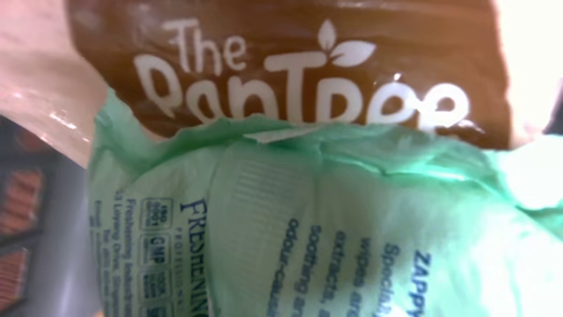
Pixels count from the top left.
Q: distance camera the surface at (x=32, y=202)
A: about 119 mm
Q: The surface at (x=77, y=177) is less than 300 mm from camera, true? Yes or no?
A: yes
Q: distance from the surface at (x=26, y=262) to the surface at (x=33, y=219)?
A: about 21 mm
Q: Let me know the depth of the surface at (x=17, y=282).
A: about 125 mm
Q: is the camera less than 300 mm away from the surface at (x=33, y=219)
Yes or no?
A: yes
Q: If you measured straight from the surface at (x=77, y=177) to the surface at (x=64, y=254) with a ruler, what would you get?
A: about 41 mm
